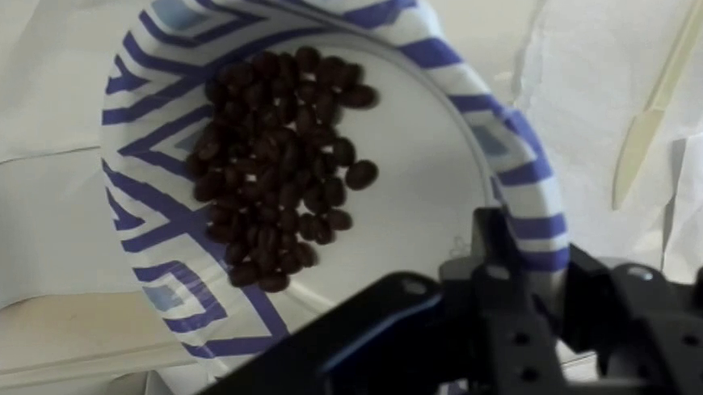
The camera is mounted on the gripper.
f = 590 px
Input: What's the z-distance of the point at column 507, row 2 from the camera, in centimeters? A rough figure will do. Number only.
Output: 28
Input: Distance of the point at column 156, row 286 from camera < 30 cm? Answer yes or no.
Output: yes
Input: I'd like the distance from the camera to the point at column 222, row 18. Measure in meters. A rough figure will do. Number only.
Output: 0.16
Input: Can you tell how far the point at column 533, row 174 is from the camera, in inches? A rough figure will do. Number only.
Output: 5
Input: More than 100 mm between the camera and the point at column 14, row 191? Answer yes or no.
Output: yes
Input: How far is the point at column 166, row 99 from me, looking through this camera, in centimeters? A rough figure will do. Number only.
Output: 19
